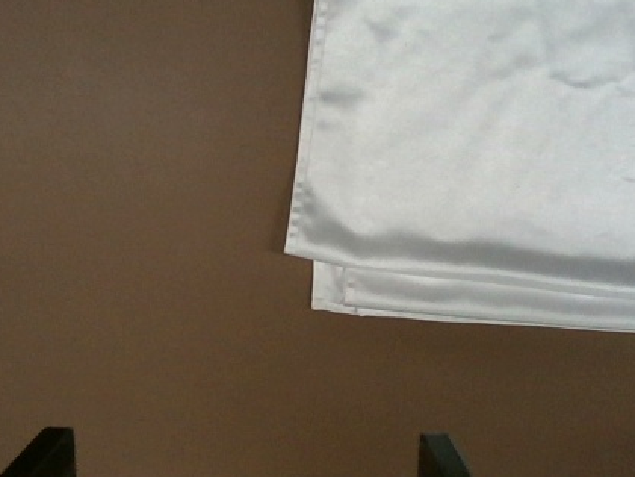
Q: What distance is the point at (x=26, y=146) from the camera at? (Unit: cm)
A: 54.8 cm
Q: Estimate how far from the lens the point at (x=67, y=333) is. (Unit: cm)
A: 56.9 cm
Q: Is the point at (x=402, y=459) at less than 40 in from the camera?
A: Yep
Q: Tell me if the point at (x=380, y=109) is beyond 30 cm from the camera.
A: Yep
